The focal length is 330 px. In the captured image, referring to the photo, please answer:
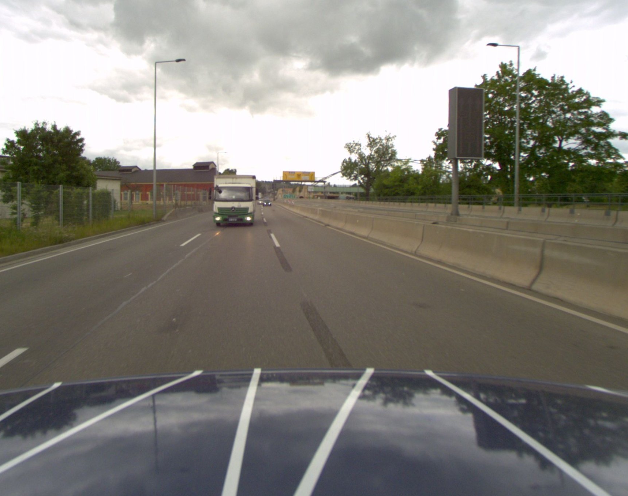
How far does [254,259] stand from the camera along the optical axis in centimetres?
927

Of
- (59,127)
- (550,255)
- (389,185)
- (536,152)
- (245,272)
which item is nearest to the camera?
(550,255)

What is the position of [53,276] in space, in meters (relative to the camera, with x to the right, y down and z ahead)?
(-5.96, 0.69, 6.86)

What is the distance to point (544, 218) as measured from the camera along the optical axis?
71.0ft

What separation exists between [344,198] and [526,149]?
43.5 m

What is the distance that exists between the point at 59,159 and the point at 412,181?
4071cm

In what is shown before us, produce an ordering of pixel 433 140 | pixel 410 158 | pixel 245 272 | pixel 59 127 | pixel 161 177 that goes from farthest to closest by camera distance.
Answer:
pixel 161 177
pixel 410 158
pixel 433 140
pixel 59 127
pixel 245 272

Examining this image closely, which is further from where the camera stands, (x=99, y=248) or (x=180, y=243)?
(x=180, y=243)

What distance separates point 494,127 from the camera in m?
30.5

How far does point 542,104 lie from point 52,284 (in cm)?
3156

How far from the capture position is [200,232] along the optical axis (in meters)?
16.2

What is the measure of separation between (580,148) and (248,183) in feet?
91.2

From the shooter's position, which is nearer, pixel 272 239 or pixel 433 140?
pixel 272 239

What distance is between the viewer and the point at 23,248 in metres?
8.73

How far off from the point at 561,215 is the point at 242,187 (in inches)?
688

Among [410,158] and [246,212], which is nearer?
[246,212]

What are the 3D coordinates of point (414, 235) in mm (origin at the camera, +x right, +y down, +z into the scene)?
(2583, -409, 9660)

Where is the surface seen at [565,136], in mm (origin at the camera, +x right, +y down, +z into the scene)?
(17719, -8273, 26637)

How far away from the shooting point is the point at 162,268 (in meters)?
7.95

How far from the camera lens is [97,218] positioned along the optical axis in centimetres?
1764

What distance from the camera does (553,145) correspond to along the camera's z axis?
28747 mm

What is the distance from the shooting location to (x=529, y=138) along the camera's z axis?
32812 mm

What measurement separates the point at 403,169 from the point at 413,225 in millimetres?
48591
